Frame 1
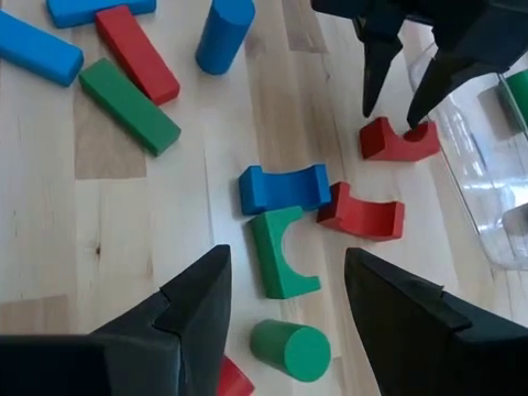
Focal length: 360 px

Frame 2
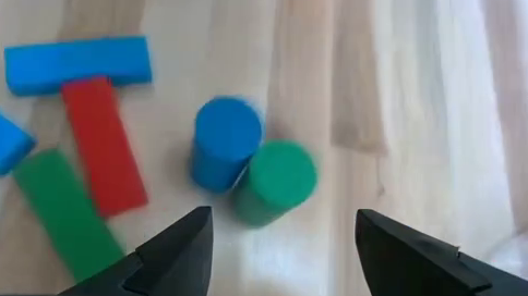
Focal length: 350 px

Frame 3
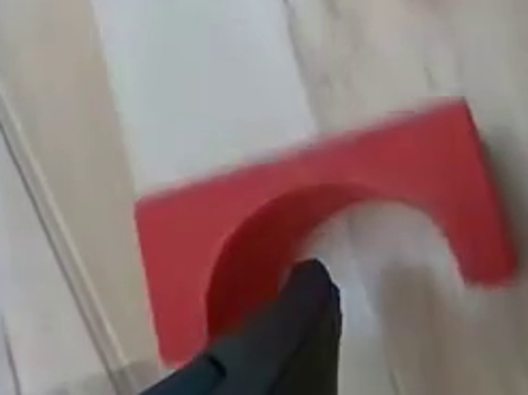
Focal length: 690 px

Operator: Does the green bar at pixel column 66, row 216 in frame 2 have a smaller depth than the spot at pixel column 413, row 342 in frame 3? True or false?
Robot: false
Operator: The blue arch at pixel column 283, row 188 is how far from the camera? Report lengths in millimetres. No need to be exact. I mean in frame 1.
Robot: 273
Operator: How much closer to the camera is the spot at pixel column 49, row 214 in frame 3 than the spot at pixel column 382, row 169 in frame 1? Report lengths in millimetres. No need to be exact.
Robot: 154
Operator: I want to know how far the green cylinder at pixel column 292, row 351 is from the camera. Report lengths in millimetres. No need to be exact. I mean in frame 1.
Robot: 196
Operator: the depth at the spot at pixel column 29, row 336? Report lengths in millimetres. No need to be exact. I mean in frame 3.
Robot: 167
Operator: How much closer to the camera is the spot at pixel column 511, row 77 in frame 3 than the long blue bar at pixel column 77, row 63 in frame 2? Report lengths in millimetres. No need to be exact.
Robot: 64
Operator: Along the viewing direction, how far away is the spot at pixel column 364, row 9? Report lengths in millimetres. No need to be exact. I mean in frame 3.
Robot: 145
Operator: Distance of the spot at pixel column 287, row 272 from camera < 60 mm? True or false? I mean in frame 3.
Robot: false
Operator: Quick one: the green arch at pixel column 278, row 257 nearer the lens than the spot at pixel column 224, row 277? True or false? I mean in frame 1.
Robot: false
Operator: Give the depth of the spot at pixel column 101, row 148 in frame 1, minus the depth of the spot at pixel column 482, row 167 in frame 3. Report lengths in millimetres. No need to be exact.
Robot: 140
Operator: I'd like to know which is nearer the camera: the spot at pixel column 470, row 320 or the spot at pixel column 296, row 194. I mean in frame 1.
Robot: spot at pixel column 470, row 320
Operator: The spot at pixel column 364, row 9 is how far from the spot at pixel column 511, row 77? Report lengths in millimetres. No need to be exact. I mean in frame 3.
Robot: 35
